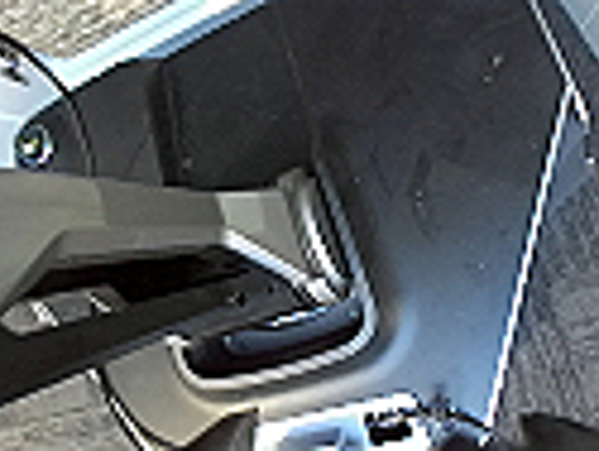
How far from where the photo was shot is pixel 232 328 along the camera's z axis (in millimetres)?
415

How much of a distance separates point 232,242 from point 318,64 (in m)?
0.257

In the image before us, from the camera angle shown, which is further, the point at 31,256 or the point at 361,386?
the point at 361,386

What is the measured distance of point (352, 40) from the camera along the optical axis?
43.3 centimetres

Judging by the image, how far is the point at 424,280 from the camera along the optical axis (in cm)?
38.1

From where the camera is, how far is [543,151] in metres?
0.355

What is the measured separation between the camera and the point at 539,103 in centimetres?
36.0

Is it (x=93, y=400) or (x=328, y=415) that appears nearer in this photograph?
(x=328, y=415)

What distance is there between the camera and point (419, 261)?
15.14 inches

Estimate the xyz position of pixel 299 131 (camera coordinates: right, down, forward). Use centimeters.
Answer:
(0.1, -10.5, 47.2)

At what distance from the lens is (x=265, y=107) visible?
49.8 centimetres

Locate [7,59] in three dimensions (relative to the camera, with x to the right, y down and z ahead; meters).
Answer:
(-0.475, -0.270, 0.708)

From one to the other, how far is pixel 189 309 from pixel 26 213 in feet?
0.323

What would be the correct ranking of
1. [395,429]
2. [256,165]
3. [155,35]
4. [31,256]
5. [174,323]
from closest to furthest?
[31,256]
[174,323]
[395,429]
[256,165]
[155,35]

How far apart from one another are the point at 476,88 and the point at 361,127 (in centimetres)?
11.3

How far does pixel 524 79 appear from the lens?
0.366m

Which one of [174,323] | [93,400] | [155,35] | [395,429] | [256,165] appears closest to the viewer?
[174,323]

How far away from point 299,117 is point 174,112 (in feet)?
0.586

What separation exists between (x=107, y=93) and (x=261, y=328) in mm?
359

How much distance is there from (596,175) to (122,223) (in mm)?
650

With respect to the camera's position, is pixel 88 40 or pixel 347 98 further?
pixel 88 40

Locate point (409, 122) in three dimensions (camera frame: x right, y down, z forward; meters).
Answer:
(0.108, -0.100, 0.402)

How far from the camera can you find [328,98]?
0.437 m
